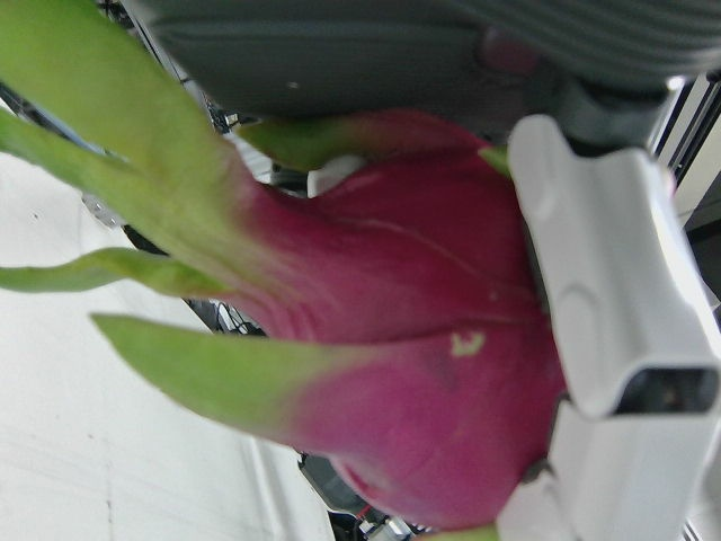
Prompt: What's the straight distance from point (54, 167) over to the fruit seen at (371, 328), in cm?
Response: 6.6 centimetres

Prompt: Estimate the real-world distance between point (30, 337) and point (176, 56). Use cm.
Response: 46.8 centimetres

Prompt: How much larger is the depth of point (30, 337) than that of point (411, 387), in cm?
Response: 36.6 centimetres

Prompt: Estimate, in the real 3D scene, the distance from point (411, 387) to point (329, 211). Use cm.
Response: 3.5 centimetres

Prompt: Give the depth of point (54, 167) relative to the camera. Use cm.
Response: 9.7 centimetres

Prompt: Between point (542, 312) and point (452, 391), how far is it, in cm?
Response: 2.1 centimetres

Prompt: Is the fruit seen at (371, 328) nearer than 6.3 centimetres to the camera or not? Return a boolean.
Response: False

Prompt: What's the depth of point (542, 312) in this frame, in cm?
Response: 9.1 centimetres

